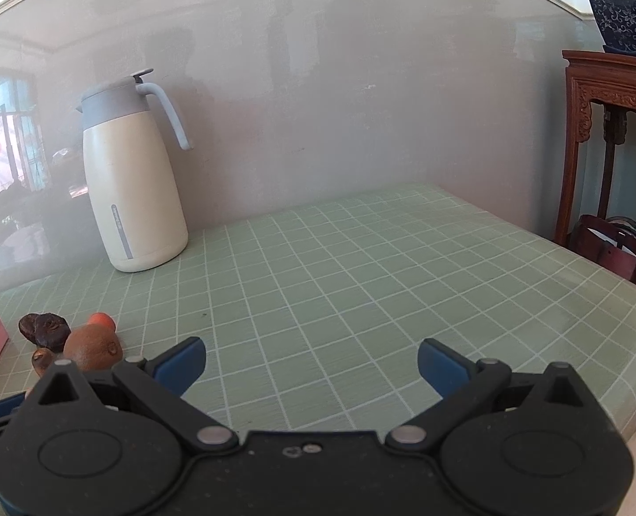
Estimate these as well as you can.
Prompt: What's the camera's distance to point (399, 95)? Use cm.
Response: ~55.7 cm

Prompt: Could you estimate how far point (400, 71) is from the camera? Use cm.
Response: ~53.8 cm

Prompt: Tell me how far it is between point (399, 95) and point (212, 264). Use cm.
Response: ~45.5 cm

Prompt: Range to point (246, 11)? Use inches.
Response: ~16.5 in

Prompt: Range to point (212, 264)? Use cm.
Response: ~40.3 cm

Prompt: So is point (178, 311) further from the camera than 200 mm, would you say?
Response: yes

